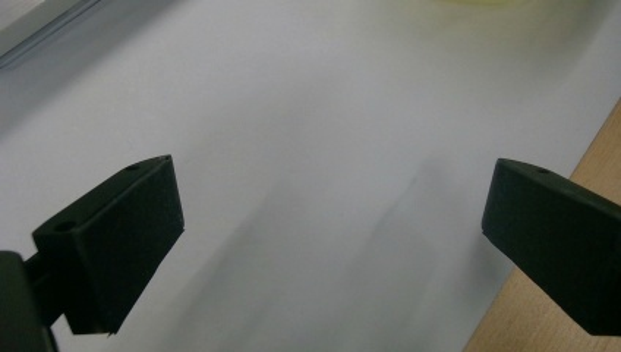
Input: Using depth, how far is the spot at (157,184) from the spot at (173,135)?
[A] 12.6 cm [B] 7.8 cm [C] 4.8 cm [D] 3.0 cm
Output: B
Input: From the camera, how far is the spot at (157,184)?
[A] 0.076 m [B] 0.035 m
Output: A
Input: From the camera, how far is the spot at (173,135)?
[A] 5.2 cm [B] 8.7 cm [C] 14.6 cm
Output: C
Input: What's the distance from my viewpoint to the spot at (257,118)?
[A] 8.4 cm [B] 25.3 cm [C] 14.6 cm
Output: C
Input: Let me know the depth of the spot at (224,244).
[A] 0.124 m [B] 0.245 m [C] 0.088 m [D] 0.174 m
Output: A
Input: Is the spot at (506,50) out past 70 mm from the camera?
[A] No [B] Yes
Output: B
